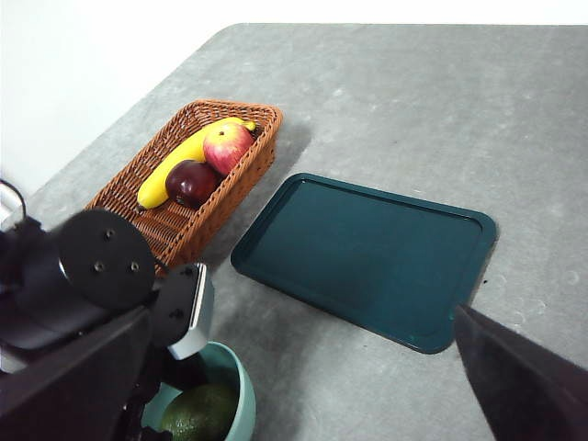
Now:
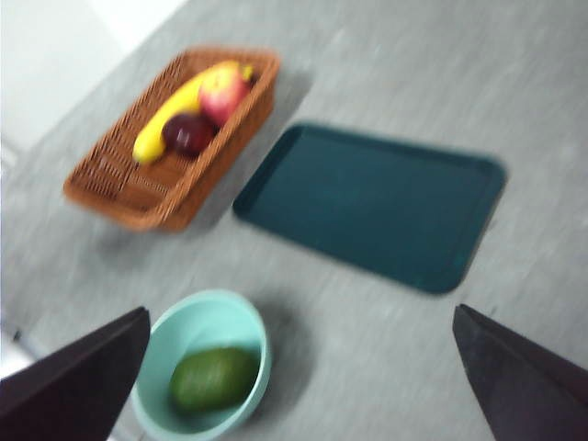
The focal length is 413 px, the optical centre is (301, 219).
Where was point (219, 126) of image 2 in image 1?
[222, 175]
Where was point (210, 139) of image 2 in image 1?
[213, 187]
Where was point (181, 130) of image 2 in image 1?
[185, 177]
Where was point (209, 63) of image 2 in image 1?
[215, 114]
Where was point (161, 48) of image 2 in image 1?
[169, 98]
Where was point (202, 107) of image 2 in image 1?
[207, 156]
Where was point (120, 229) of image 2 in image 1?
hidden
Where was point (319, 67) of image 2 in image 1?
[318, 121]
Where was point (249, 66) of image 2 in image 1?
[253, 118]
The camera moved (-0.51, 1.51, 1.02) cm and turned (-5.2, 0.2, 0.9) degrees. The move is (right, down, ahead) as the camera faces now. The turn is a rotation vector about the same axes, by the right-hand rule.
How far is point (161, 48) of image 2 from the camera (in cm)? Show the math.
Same point in image 1: (169, 98)
Lens distortion: small
With the camera's turn undone = (169, 98) rotated by (5.2, -0.2, -0.9) degrees = (161, 58)
Shift in y = 58 - 48 = 10 px
Pixels from centre = 58 - 219 = -161 px
Depth = (focal length * move down - pixels from centre * move ahead) / shift = (413 * 1.51 - (-161) * 1.02) / 10 = (623.63 - (-164.22)) / 10 = 787.85 / 10 = 78.8 cm
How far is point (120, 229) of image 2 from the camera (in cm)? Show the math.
Same point in image 1: hidden, so can't triangulate
Depth by eye: about 53.6 cm
